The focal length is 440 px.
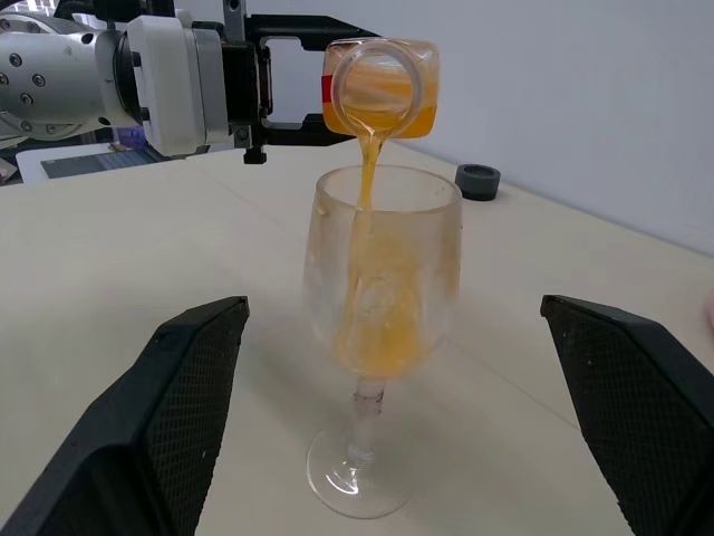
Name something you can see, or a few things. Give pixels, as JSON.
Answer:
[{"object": "orange drink", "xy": [366, 184]}]

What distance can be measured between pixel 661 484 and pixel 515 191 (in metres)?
0.644

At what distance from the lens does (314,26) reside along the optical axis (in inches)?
8.40

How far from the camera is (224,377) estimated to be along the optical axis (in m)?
0.087

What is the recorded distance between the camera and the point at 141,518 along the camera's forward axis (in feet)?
0.199

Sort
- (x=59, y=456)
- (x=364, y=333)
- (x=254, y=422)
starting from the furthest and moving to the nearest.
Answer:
(x=254, y=422) → (x=364, y=333) → (x=59, y=456)

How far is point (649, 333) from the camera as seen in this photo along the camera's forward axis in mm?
73

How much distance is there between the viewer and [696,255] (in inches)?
20.49

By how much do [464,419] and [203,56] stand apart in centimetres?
25.8

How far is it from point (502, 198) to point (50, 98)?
0.557 meters

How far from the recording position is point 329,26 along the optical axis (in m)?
0.214

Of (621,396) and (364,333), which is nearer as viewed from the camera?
(621,396)

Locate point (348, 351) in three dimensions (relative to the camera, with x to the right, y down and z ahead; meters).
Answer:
(-0.001, 0.036, 0.189)

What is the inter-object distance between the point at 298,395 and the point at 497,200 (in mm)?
446

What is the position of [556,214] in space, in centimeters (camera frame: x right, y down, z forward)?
(28.1, -7.1, 59.9)

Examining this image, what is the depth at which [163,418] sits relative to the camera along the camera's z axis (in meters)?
0.062

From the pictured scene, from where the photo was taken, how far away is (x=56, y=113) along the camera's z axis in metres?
0.218
